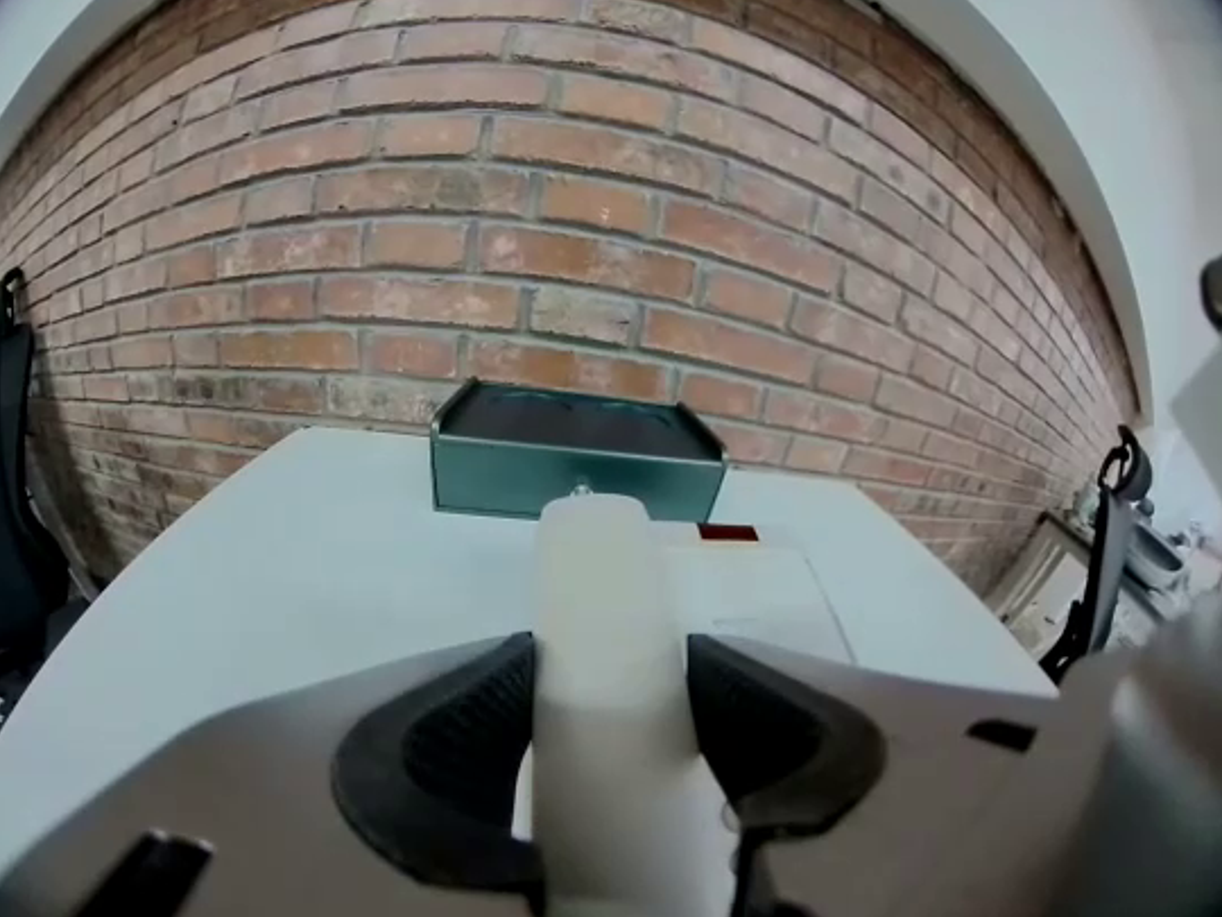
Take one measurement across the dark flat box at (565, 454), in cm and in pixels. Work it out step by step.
Physical size ~ 23.7 cm
Opposite edges: (431, 443), (725, 468)
Size in pixels = sqrt((725 - 431)**2 + (468 - 443)**2) = 295 px
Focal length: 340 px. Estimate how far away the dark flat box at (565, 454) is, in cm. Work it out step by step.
Depth = focal length * physical size / size in pixels = 340 * 23.7 / 295 = 27.3 cm
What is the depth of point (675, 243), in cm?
31.9
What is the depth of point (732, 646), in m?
0.080
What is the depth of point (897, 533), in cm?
37.2
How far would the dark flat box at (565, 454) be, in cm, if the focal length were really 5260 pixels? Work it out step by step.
Depth = focal length * physical size / size in pixels = 5260 * 23.7 / 295 = 422.6 cm
